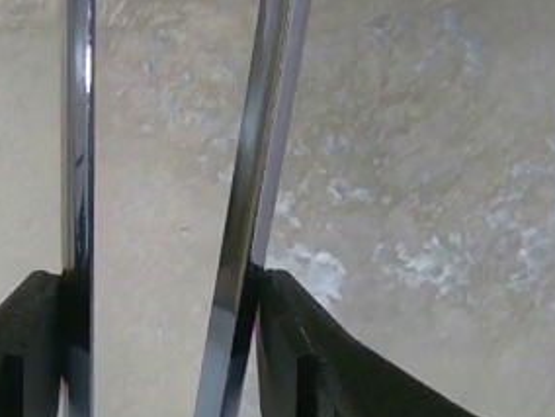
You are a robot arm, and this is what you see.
Question: Depth order question: does pixel (481, 290) come after pixel (331, 384) going away from the camera? True or false?
Answer: true

Question: Determine the distance from pixel (481, 290) to pixel (331, 384). (in centimeters) Just the number.
Answer: 17.2

Question: How much distance separates the camera from pixel (432, 343)? (in centimeters) Just the number.
Answer: 26.0

Question: I'd like the distance from the camera to pixel (509, 277). (in centimeters) Just the number.
Answer: 25.6

Question: How far back from the lens is pixel (159, 361)? (in centimeters) Just the number.
Answer: 25.2

Question: Give an estimate of the distance between pixel (401, 30) and pixel (208, 94). (in centimeters) Just the number.
Answer: 5.4

Question: Are the camera and pixel (401, 30) separated by more than 10 cm? True or false?
Answer: true

